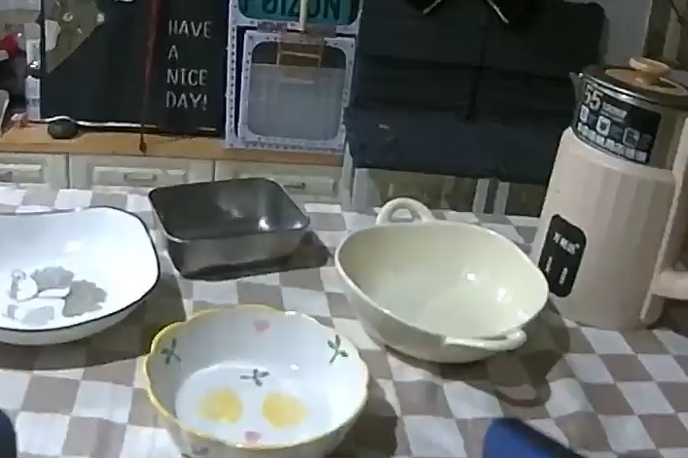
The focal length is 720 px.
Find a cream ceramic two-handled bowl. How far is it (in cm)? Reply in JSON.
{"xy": [433, 289], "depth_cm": 62.4}
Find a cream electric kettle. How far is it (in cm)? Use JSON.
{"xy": [633, 153], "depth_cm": 53.2}
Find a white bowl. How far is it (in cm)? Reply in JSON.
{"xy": [254, 390], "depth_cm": 49.5}
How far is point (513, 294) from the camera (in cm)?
57.2
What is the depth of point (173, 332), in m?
0.50
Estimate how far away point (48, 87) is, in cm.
230.6
